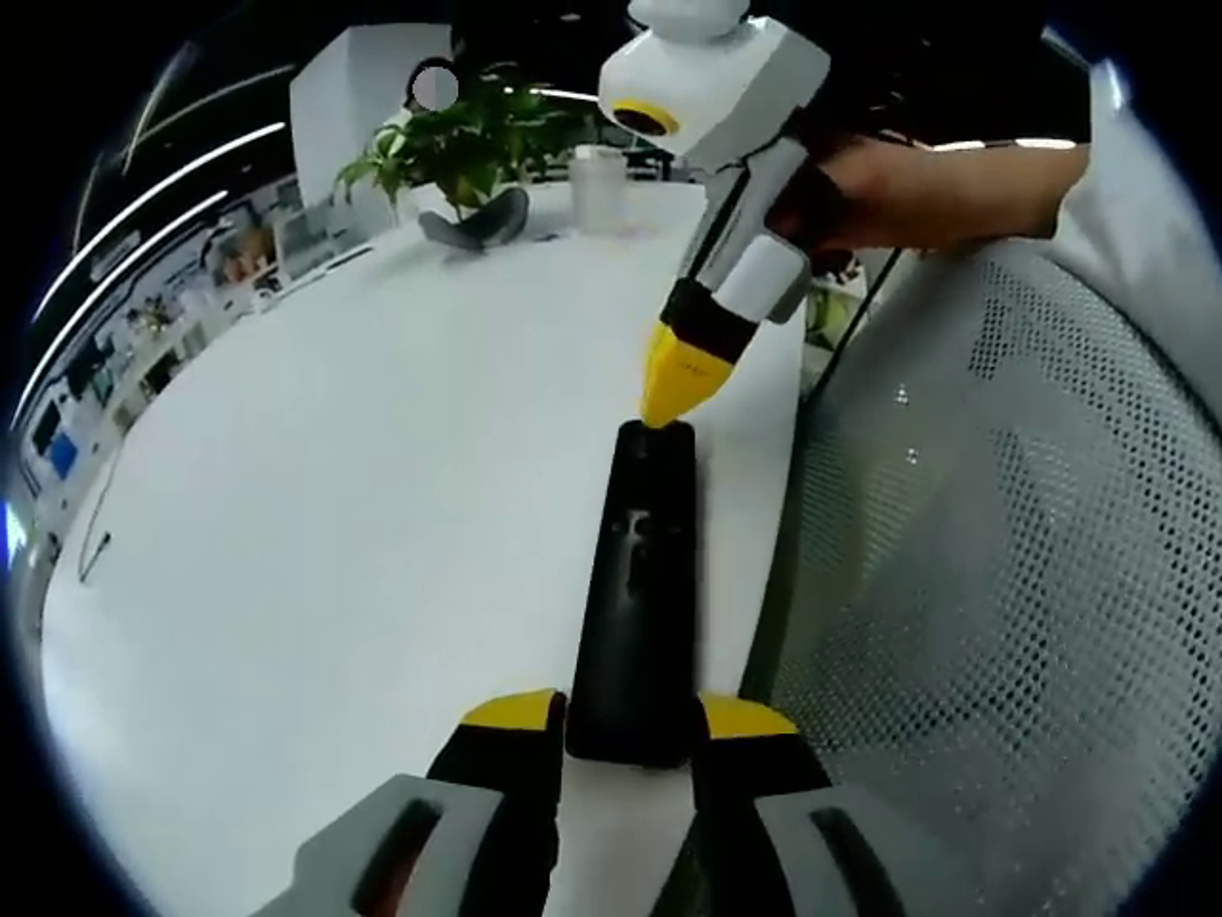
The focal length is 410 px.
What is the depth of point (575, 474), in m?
0.20
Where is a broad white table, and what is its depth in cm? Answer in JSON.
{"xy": [344, 516], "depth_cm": 17.7}
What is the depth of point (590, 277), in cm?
37.9
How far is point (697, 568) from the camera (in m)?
0.16
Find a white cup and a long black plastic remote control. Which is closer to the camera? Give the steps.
White cup: pixel (596, 182), depth ≈ 43.8 cm
Long black plastic remote control: pixel (636, 593), depth ≈ 12.4 cm
Depths: 12.4 < 43.8
Closer: long black plastic remote control
